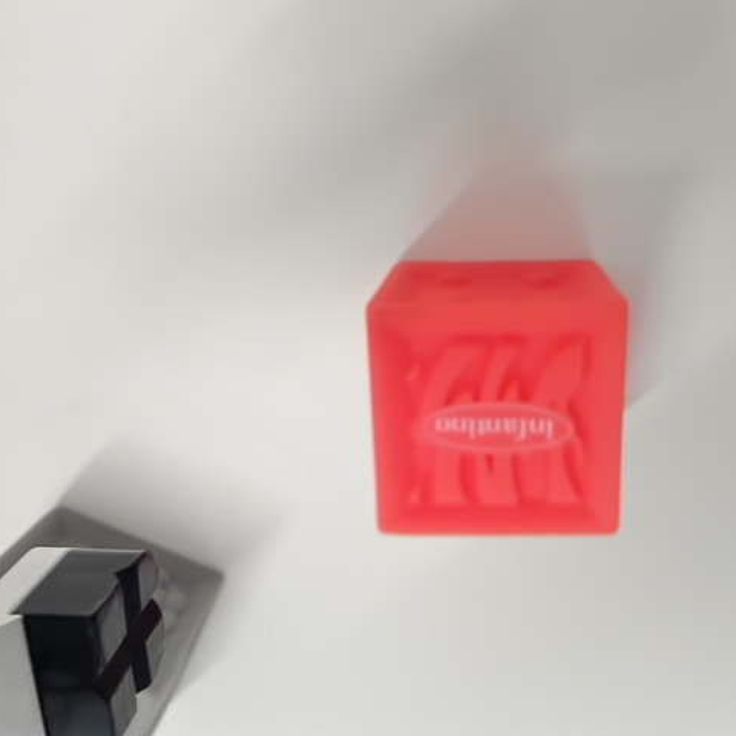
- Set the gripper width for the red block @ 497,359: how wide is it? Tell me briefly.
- Something like 0.053 m.
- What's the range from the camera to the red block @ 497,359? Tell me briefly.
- Around 0.163 m.
